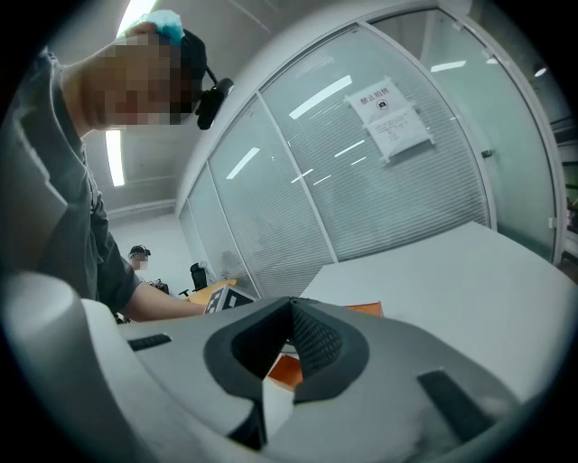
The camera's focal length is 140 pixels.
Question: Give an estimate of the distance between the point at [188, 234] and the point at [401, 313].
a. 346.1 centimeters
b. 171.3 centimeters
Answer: a. 346.1 centimeters

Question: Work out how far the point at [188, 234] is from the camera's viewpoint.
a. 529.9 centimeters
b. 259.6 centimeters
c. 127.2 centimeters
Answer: b. 259.6 centimeters

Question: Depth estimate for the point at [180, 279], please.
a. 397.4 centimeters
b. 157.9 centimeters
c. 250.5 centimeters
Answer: c. 250.5 centimeters

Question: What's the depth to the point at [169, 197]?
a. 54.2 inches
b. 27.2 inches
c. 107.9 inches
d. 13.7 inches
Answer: c. 107.9 inches

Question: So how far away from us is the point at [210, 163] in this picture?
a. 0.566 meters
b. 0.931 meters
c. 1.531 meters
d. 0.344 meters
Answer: c. 1.531 meters

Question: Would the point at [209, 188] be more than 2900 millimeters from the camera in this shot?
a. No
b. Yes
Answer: a. No

